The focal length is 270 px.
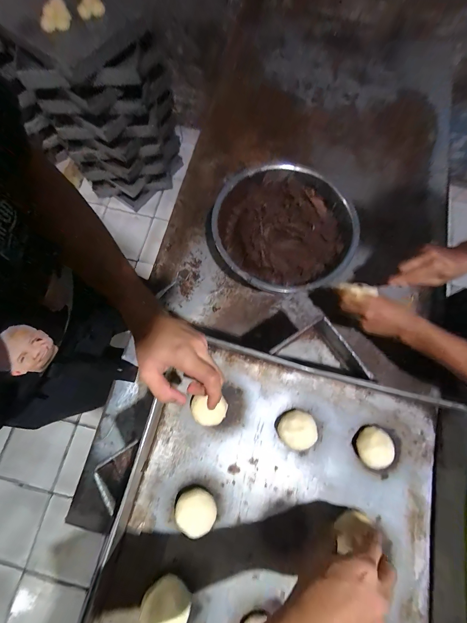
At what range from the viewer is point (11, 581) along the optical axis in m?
1.21

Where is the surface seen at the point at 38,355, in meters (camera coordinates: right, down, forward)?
(-0.244, 0.055, 0.337)

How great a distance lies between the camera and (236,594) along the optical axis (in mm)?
381

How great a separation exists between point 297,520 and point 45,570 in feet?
4.96

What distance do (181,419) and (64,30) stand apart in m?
1.66

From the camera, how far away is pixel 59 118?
1270 mm

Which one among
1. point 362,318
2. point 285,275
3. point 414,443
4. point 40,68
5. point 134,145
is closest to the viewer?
point 414,443

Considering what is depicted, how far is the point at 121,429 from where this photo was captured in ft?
2.15

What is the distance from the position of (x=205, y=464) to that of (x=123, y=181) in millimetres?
1670

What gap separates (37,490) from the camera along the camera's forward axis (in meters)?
1.29

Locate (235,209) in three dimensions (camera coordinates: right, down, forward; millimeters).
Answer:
(7, -286, 749)

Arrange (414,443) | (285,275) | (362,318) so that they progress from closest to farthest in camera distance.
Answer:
(414,443)
(362,318)
(285,275)

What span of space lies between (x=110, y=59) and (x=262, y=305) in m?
1.35

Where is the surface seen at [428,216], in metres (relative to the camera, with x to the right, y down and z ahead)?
(0.765, -0.373, 1.052)

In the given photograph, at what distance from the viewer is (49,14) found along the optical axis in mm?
1127

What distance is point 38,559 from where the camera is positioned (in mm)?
1224

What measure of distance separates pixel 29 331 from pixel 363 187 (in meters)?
1.16

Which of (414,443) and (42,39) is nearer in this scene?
(414,443)

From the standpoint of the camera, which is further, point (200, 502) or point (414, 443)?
point (414, 443)

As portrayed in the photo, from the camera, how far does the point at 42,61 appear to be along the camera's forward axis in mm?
1085

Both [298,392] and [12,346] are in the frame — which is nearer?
[12,346]

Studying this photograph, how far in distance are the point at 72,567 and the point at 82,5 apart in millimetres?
2448

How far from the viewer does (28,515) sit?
126.7cm
